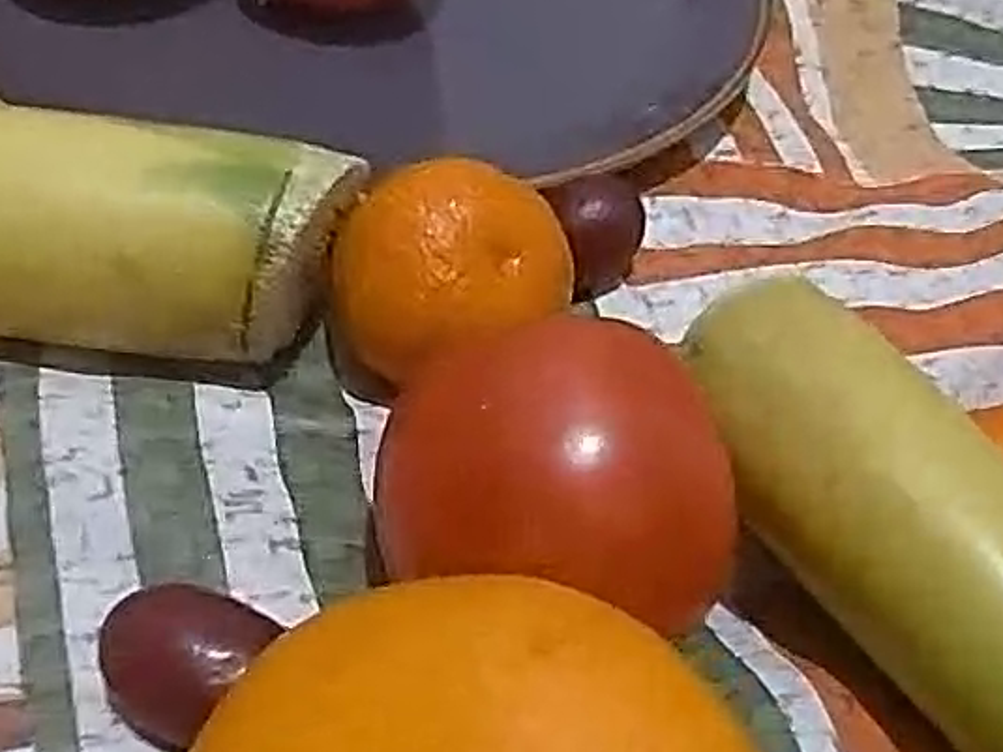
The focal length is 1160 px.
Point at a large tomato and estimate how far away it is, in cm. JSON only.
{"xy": [557, 473], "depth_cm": 13.3}
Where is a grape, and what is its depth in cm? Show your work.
Position in the image: (192, 661)
Edge pixels: (118, 717), (222, 591)
Size in pixels = √((222 - 118)² + (717 - 591)²) = 163 px
Actual size ≈ 2.0 cm
Distance from the camera = focal length · actual size / size in pixels = 1160 · 2.0 / 163 = 14.2 cm
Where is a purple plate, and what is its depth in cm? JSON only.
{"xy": [595, 32], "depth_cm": 24.1}
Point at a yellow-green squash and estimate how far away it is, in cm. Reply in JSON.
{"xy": [988, 614], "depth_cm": 13.8}
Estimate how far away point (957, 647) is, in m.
0.140
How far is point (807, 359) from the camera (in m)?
0.154
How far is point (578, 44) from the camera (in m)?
0.238
